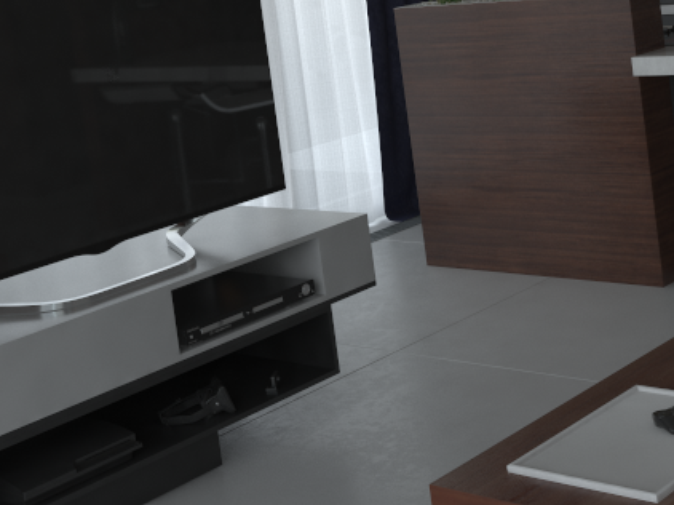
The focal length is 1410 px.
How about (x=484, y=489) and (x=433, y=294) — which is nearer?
(x=484, y=489)

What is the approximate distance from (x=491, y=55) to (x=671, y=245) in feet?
2.94

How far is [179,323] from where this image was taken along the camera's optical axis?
359cm

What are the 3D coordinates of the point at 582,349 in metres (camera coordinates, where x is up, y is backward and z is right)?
(-0.28, -4.13, 0.71)

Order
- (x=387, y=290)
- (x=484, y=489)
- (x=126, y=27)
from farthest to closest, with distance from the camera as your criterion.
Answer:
1. (x=387, y=290)
2. (x=126, y=27)
3. (x=484, y=489)

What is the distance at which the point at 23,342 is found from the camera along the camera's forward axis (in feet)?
10.5

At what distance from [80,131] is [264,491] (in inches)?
37.8

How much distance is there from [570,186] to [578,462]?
2364 mm

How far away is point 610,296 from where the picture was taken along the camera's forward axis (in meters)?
4.58

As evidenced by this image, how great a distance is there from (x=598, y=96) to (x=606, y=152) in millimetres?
187

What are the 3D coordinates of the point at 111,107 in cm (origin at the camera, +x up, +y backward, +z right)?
(36, -356, -56)

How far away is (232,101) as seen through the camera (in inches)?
151

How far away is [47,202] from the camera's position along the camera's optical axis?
346 centimetres

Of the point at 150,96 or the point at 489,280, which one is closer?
the point at 150,96

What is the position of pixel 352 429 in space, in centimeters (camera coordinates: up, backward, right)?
(-45, -381, 4)

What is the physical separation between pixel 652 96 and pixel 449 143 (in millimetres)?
860

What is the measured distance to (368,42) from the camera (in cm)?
600

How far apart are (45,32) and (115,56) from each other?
21 cm

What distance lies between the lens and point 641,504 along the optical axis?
90.2 inches

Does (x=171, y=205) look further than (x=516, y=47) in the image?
No

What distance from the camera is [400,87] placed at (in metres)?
6.14

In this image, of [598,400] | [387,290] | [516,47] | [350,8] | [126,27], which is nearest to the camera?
[598,400]

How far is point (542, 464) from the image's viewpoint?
8.19 ft
